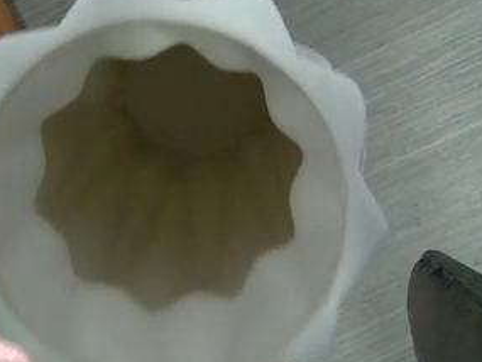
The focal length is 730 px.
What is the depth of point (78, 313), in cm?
12.7
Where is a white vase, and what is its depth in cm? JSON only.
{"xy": [127, 225], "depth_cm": 15.7}
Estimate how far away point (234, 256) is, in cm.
14.8
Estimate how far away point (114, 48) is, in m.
0.120
